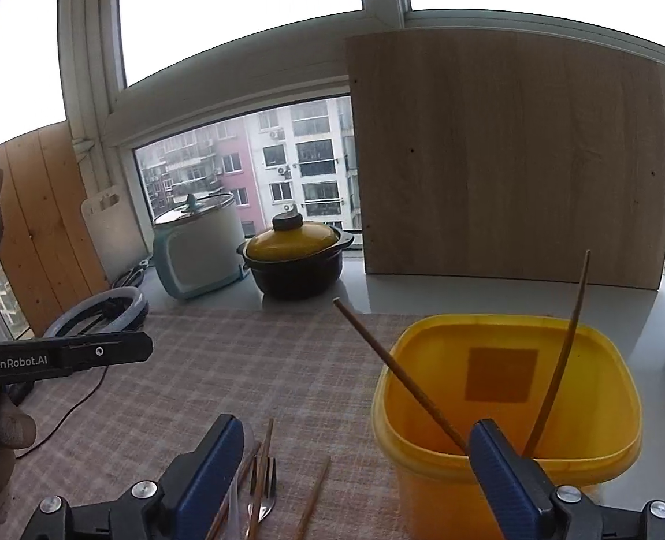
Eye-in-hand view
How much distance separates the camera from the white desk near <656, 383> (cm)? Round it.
about 27 cm
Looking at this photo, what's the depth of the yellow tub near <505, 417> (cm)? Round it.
about 22 cm
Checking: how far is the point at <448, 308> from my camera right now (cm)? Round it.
about 49 cm
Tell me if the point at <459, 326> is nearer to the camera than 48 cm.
yes
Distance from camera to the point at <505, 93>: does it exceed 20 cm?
yes
